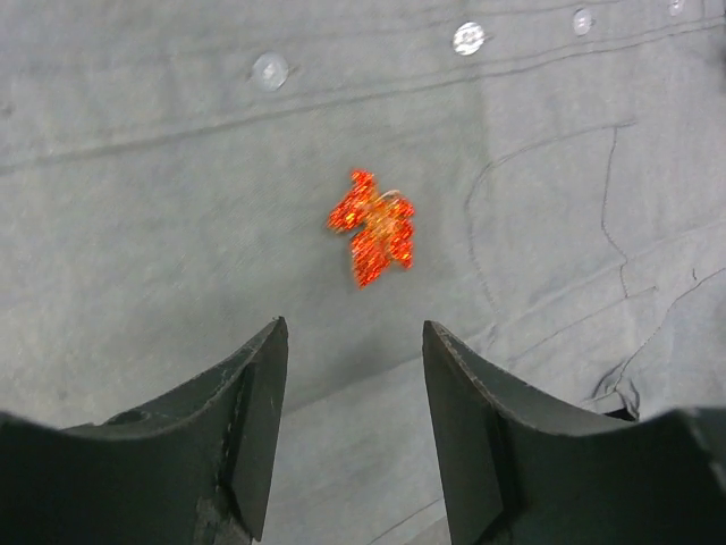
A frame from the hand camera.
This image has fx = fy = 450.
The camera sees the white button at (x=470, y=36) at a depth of 190 millimetres.
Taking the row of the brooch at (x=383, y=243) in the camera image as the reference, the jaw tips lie below it.
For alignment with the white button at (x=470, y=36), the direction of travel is right.
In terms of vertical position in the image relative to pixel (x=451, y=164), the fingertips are further down.
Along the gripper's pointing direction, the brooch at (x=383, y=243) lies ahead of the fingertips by 50 millimetres.
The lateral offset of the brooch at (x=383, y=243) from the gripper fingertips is 12 millimetres to the right.
